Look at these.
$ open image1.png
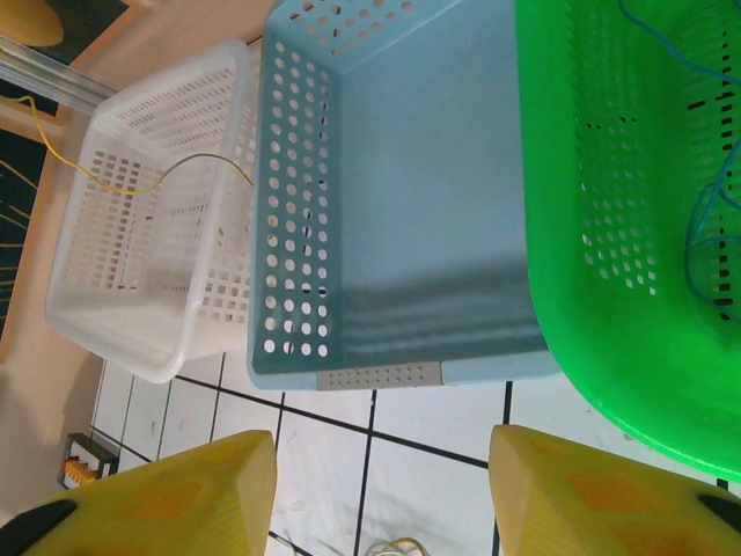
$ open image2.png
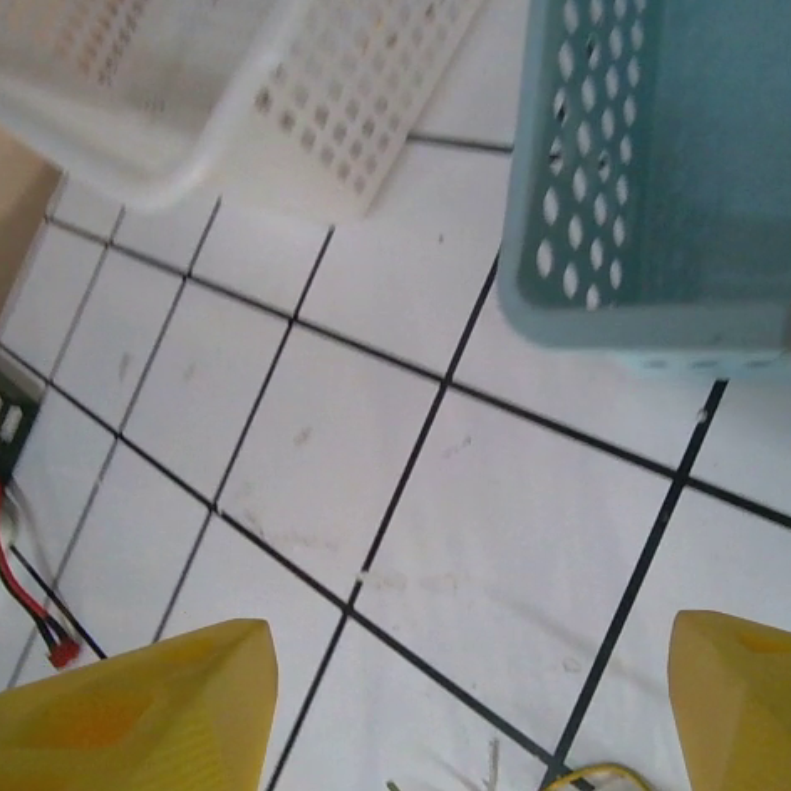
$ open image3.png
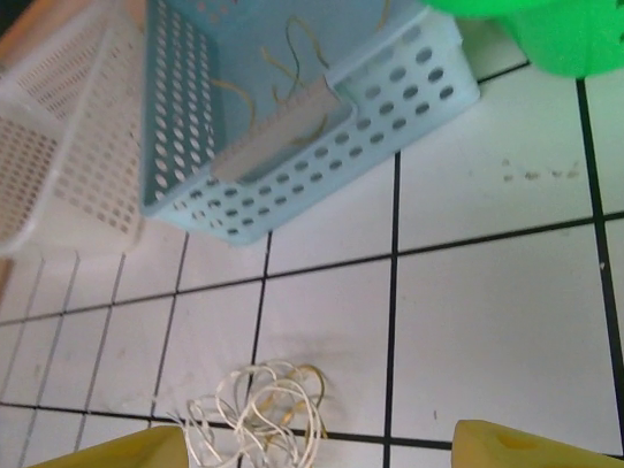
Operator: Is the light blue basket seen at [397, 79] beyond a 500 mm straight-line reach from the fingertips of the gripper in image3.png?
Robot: No
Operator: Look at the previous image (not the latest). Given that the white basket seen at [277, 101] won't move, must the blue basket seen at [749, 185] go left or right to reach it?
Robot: Left
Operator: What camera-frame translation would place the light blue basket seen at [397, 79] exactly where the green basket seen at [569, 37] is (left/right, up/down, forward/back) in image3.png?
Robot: Right by 64 mm, up by 1 mm and back by 38 mm
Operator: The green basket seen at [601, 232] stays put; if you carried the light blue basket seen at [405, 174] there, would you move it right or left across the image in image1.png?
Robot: Right
